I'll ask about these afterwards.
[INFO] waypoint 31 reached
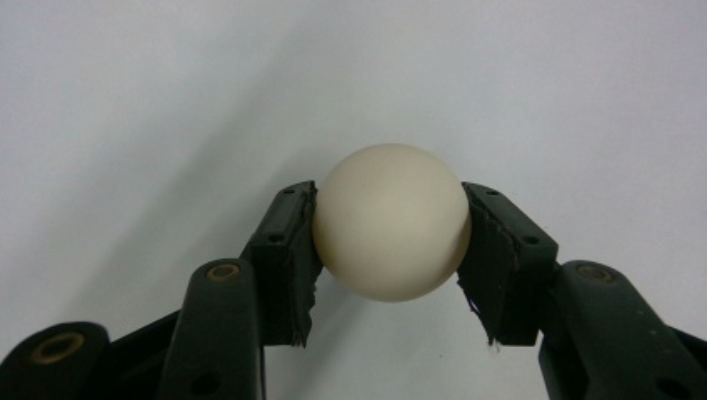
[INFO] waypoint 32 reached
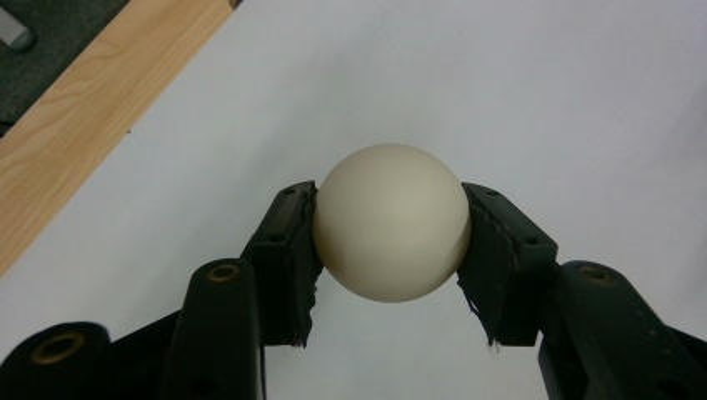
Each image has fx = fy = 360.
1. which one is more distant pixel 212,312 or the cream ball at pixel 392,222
When pixel 212,312 and the cream ball at pixel 392,222 are compared by camera distance, the farther is the cream ball at pixel 392,222.
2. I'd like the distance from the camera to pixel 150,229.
Measured from the camera, pixel 150,229 is 24 centimeters away.
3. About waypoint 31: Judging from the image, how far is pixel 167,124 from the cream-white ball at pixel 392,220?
A string stretched from pixel 167,124 to the cream-white ball at pixel 392,220 would measure 12 centimeters.
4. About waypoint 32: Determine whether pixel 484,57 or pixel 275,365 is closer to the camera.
Comparing pixel 484,57 with pixel 275,365, the nearer to the camera is pixel 275,365.
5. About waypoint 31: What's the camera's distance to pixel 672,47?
Along the camera's viewing axis, pixel 672,47 is 16 centimeters out.
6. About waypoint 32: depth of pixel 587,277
In camera coordinates, pixel 587,277 has a depth of 7 centimeters.
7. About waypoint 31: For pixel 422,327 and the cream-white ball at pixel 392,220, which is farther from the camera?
When pixel 422,327 and the cream-white ball at pixel 392,220 are compared by camera distance, the farther is pixel 422,327.
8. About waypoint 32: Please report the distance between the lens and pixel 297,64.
The depth of pixel 297,64 is 26 centimeters.
